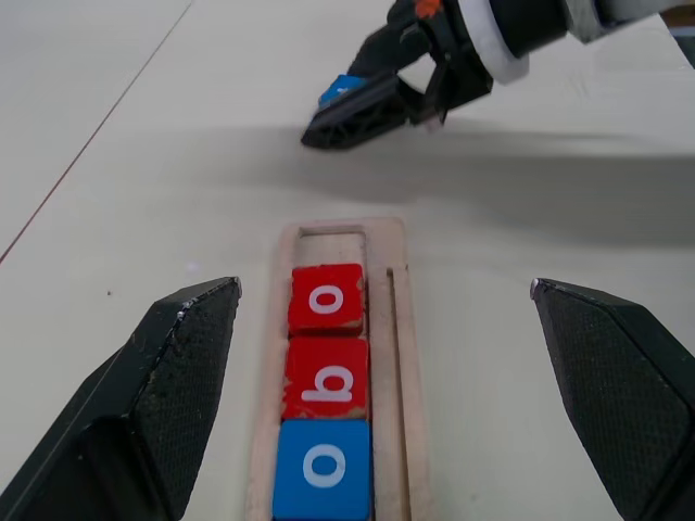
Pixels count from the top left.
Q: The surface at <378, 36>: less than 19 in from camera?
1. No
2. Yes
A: 2
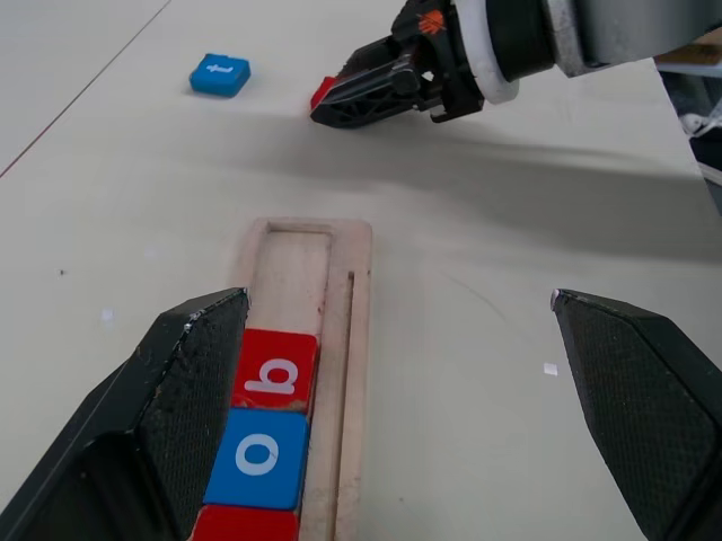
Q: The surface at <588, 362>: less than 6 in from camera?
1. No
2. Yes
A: 2
